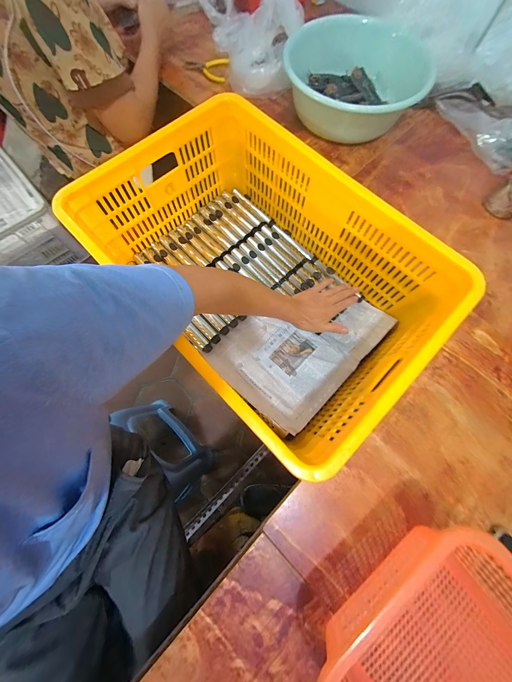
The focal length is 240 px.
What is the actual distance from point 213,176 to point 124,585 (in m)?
0.824

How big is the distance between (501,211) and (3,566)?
2.828 feet

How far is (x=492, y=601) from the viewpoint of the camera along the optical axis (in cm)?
29.1

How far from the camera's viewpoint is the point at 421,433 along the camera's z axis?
36.9 centimetres

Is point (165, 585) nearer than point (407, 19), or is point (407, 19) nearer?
point (165, 585)

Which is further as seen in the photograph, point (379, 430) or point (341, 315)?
point (341, 315)

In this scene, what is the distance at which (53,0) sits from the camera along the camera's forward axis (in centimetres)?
35.2

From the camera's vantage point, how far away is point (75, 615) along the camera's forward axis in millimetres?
382

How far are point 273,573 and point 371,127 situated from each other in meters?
0.824

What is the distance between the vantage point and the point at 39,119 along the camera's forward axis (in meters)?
0.489

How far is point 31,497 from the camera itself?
19.2 centimetres

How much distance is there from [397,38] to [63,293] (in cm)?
77.9

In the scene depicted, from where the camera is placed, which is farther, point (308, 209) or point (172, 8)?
point (172, 8)

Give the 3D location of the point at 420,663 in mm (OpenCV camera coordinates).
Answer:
(202, 395, 293)

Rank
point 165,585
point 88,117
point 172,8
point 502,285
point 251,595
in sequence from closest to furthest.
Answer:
1. point 251,595
2. point 165,585
3. point 502,285
4. point 88,117
5. point 172,8

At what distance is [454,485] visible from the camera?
0.349 metres

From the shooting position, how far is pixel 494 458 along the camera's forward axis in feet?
1.179

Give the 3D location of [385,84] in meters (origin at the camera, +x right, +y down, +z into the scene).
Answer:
(0.290, -0.577, 0.539)

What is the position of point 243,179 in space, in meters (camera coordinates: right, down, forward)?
(-0.035, -0.435, 0.645)

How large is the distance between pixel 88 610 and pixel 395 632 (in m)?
0.465

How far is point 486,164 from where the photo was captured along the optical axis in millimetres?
526

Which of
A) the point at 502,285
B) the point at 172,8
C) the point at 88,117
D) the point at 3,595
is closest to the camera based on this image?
the point at 3,595

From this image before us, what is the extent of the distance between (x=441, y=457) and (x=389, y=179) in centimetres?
54.6
